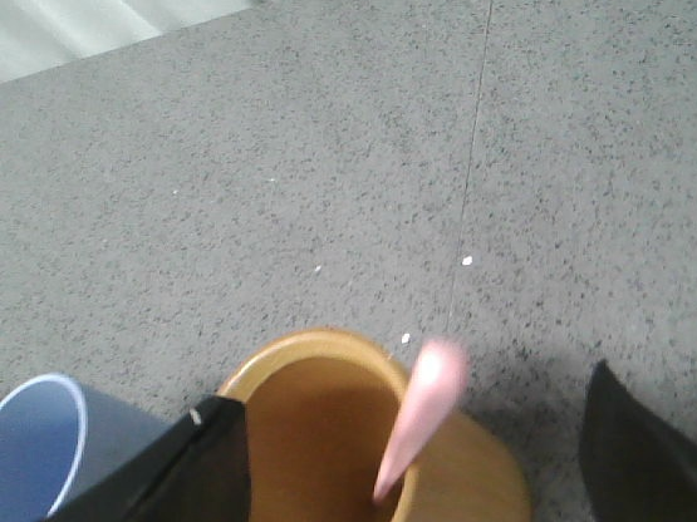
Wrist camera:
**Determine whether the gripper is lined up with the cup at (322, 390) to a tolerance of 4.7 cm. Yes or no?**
No

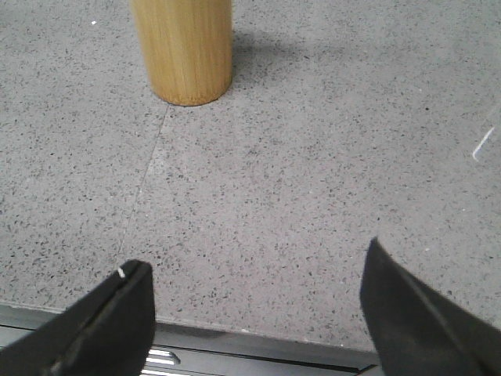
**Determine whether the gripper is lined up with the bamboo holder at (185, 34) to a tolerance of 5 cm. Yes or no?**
No

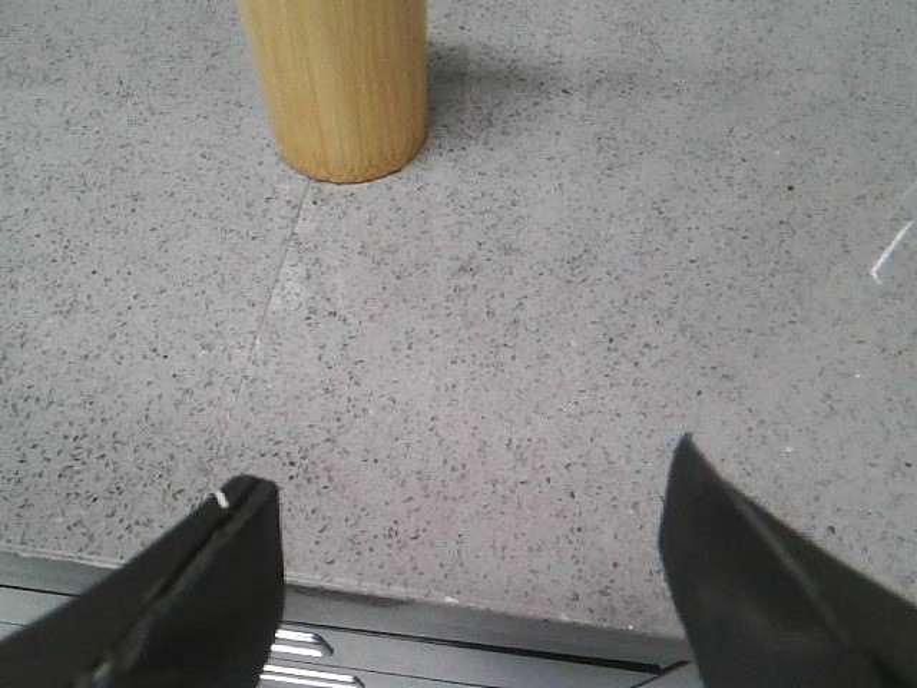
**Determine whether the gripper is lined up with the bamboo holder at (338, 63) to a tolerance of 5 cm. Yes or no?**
No

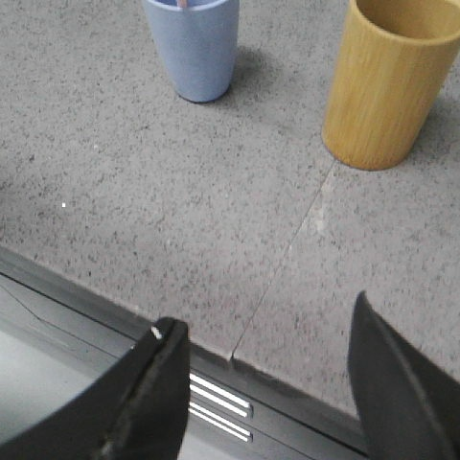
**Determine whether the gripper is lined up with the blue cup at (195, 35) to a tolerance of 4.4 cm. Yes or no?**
No

